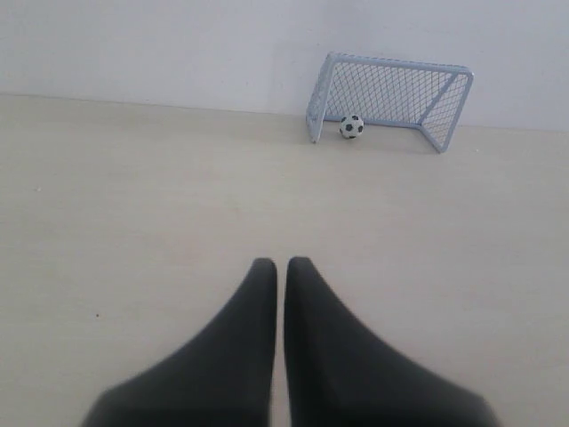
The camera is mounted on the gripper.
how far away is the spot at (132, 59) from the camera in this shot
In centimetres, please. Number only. 63.9
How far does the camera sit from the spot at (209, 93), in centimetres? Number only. 67.9
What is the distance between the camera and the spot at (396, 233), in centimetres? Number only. 46.9
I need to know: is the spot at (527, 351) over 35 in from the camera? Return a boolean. false
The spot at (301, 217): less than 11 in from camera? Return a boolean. false
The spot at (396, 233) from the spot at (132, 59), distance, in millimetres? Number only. 448
